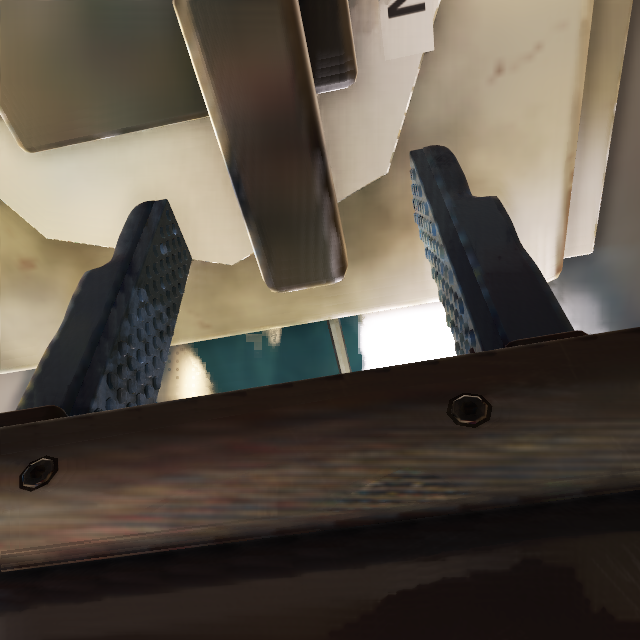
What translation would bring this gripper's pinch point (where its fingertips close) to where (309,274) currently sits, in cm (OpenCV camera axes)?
(0.4, 1.7, 1.0)

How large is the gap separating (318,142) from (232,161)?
0.022m

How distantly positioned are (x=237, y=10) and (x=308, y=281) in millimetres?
72

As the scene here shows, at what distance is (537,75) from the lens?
165 millimetres

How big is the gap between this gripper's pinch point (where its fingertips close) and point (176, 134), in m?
0.050

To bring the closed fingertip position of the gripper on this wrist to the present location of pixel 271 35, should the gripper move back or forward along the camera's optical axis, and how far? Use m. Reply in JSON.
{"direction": "back", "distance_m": 0.031}

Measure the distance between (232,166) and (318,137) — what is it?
2.3 centimetres

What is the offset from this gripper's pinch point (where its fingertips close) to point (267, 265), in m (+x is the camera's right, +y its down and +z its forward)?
(-0.008, 0.015, 0.009)

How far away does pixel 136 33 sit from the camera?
147 millimetres

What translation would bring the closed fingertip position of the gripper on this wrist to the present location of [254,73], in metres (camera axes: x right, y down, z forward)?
(-0.008, -0.024, -0.026)

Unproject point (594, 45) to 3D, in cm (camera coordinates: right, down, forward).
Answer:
(9.0, -9.0, 18.3)

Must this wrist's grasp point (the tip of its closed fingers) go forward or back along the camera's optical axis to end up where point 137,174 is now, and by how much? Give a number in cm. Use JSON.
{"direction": "forward", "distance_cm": 2.9}

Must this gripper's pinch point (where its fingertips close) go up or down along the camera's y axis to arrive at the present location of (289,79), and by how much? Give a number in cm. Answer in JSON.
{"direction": "up", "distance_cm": 2.4}

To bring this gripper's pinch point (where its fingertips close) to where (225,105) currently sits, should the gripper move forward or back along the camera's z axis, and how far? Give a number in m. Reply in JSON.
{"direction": "back", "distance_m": 0.022}

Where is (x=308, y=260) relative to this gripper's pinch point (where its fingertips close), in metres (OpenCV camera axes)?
(0.004, 0.014, 0.007)

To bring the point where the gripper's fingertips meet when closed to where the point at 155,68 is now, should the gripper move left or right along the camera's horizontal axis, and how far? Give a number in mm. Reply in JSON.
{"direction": "left", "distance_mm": 38}

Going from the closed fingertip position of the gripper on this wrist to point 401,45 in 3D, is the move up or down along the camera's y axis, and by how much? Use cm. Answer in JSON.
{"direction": "up", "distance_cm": 4.7}

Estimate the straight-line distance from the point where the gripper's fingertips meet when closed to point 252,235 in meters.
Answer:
0.014

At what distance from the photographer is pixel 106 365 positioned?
0.326 feet

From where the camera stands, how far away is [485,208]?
4.40 inches
